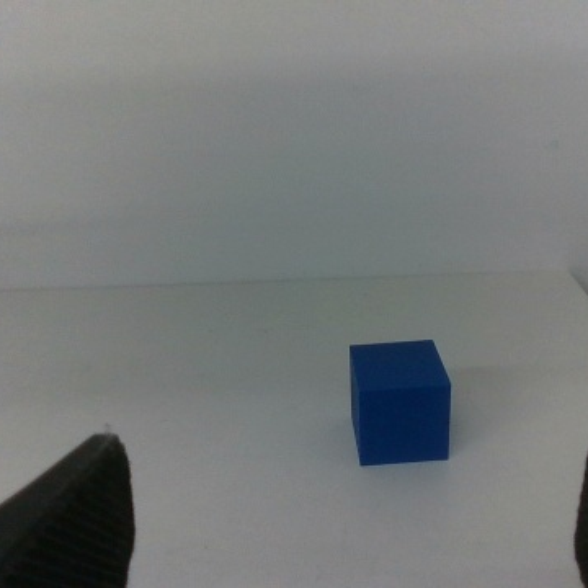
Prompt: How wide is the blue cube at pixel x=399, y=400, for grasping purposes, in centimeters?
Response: 5.5 cm

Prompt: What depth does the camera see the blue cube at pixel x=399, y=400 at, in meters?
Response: 0.394 m

